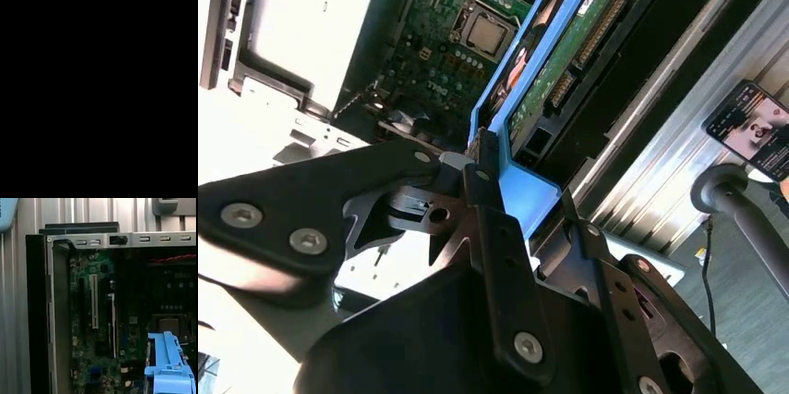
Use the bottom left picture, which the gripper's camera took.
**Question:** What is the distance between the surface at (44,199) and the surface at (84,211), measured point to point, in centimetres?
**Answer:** about 7.0 cm

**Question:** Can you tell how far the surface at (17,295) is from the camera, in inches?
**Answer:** about 20.4 in

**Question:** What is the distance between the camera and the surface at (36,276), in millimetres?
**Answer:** about 333 mm

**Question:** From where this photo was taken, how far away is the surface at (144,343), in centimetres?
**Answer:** about 47.0 cm

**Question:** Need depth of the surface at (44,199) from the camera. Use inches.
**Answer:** about 19.9 in

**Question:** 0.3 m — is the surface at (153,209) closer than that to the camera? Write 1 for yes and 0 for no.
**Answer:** 0

